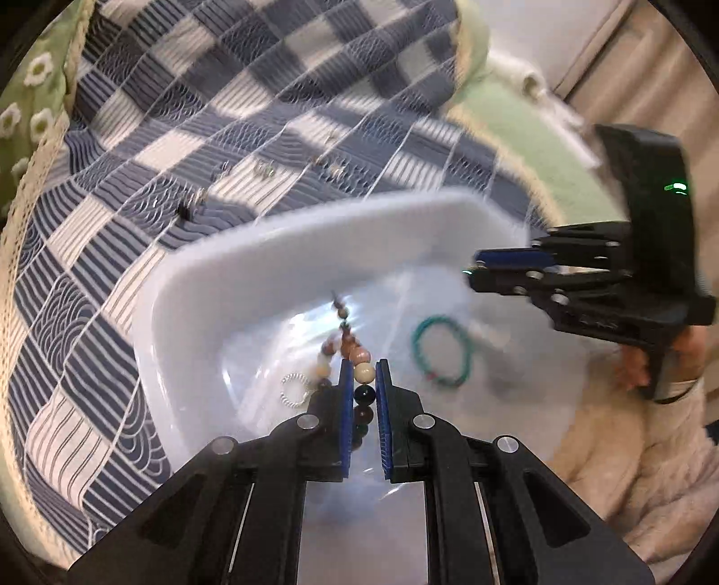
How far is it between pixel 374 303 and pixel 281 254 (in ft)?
0.307

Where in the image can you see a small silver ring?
[295, 389]

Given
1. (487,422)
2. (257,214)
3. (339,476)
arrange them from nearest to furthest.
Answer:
1. (339,476)
2. (487,422)
3. (257,214)

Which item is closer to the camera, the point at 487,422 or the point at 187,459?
the point at 187,459

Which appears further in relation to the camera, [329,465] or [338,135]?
[338,135]

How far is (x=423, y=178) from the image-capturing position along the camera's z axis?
33.0cm

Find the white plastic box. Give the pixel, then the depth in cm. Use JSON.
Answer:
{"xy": [288, 243], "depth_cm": 14.8}

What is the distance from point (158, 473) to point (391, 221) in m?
0.233

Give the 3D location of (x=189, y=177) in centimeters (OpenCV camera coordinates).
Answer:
(-17.6, -12.8, 23.0)

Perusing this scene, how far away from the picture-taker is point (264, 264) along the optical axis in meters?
0.149

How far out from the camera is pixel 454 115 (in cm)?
44.1

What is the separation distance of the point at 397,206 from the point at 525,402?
0.217m

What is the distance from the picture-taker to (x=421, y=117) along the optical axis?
0.419 metres

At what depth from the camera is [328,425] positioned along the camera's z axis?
76mm

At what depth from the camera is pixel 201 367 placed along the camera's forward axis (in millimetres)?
136

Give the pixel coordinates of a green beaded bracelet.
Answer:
(443, 351)

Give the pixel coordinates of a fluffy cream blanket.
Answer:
(629, 450)

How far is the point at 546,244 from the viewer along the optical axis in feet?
0.514

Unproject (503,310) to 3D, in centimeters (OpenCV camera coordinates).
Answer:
(15.0, 1.1, 25.8)

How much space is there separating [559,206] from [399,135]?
0.922ft

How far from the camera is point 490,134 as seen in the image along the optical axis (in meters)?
0.409
